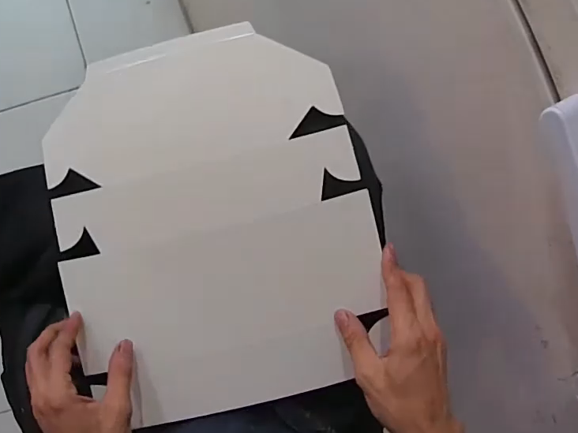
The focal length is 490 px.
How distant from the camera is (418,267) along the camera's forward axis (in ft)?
1.90

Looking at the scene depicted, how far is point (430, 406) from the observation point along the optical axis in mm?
356

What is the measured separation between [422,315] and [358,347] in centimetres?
5.9

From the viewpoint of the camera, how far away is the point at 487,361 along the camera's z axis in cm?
52.7

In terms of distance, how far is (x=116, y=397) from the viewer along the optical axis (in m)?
0.36

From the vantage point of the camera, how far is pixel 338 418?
444 millimetres

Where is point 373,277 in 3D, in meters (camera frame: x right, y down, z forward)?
(0.076, 0.056, 0.429)

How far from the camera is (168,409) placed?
0.41 metres

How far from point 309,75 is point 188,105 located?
0.11 meters

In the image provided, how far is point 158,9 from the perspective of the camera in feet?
3.30

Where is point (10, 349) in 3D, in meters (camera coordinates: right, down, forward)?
(-0.281, 0.150, 0.434)

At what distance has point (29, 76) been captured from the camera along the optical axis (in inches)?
33.89

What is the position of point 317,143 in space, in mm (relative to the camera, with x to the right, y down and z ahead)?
(25, -63, 421)

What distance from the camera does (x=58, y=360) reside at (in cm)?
34.9
